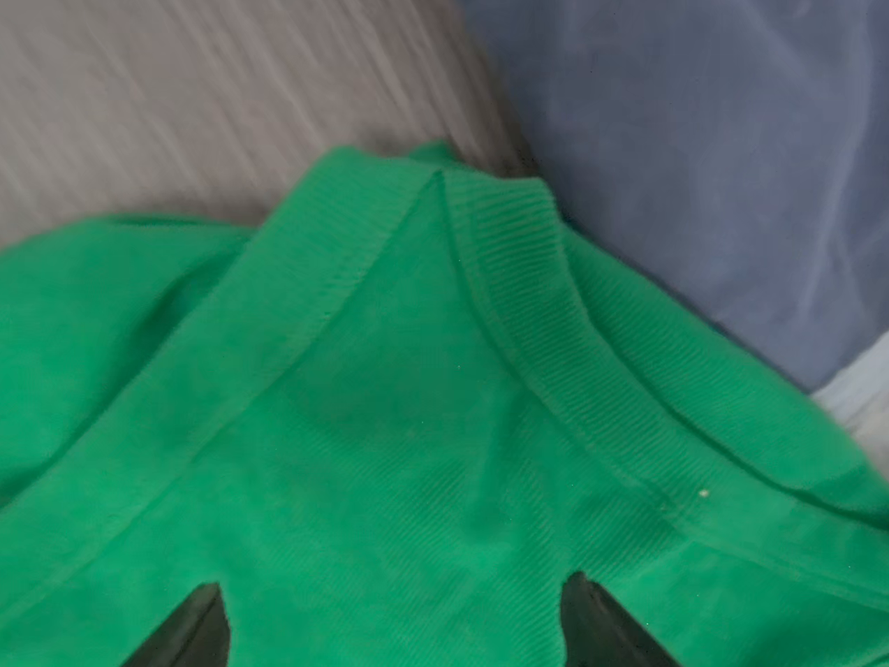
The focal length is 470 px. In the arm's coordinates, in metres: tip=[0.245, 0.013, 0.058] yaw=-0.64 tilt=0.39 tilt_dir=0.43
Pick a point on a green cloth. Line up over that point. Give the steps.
Green cloth: at (395, 416)
Spot straight below the gripper: (355, 531)
Offset right in the picture: about 0.012 m
Offset up in the picture: about 0.030 m
Picture right, in the arm's axes = (cos(yaw), sin(yaw)) = (cos(-0.64), sin(-0.64)) = (0.802, -0.597)
Picture up, in the arm's axes = (-sin(yaw), cos(yaw)) = (0.597, 0.802)
Move = offset right * picture right + offset up * picture up = 0.012 * (0.802, -0.597) + 0.030 * (0.597, 0.802) = (0.028, 0.017) m
Goal = tip + move = (0.245, 0.013) + (0.028, 0.017) = (0.273, 0.030) m
Length of the move = sqrt(0.028^2 + 0.017^2) = 0.033 m
Lined up before the move (within 0.02 m)? 0.033 >= 0.02, so no
